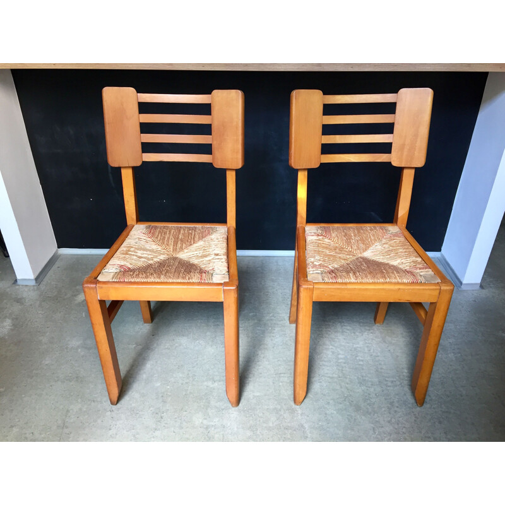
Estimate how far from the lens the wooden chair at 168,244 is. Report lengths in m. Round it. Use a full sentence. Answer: The distance from the camera to the wooden chair at 168,244 is 1.8 m.
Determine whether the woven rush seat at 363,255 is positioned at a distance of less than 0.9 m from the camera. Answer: no
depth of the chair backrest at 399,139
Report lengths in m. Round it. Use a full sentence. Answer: The distance from the camera to the chair backrest at 399,139 is 1.8 m.
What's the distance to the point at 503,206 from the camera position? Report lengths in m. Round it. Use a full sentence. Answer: The point at 503,206 appears at a camera distance of 2.2 m.
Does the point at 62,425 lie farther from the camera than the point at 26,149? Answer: no
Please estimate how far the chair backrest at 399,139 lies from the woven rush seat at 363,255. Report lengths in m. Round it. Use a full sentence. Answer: Measured in 3D, the distance from the chair backrest at 399,139 to the woven rush seat at 363,255 is 0.4 m.
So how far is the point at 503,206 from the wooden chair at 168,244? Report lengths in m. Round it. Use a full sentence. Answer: The distance separating the point at 503,206 and the wooden chair at 168,244 is roughly 1.2 m.
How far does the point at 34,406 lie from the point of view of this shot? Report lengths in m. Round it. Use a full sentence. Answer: From where the picture was taken, the point at 34,406 is about 1.8 m away.
